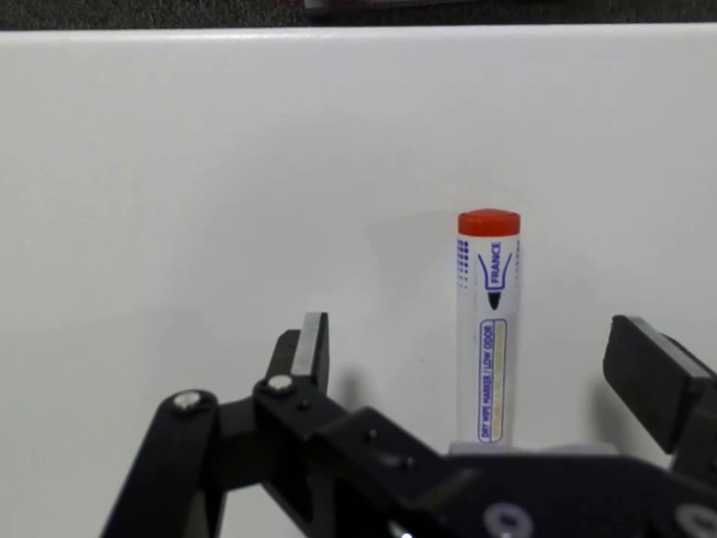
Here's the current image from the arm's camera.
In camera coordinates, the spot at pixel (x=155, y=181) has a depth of 0.178 metres.
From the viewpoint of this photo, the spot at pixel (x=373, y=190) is 0.179 metres away.
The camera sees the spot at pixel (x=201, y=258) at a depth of 0.185 metres.
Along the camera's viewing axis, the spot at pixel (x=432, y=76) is 0.170 metres out.
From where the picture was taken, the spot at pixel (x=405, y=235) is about 0.183 metres away.
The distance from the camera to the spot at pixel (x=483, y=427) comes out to 0.191 metres.
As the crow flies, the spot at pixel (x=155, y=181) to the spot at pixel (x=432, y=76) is 0.094 metres.
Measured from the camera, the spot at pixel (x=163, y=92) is 0.171 metres away.
